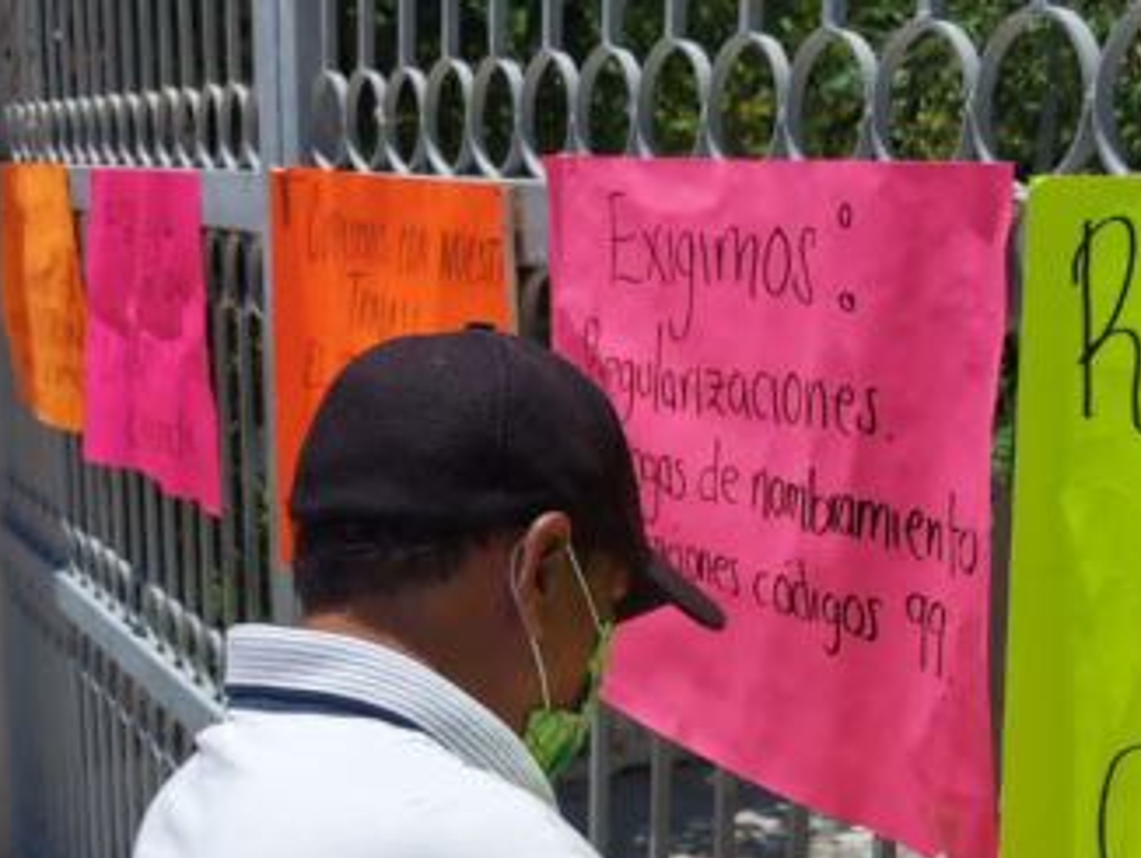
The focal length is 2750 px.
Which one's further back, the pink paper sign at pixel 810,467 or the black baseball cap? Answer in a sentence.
Between the pink paper sign at pixel 810,467 and the black baseball cap, the greater distance from the camera belongs to the pink paper sign.
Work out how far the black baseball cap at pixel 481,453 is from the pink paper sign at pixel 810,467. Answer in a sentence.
As the crow flies, the black baseball cap at pixel 481,453 to the pink paper sign at pixel 810,467 is 0.40 metres.
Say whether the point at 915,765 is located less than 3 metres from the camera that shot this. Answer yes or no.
Yes.
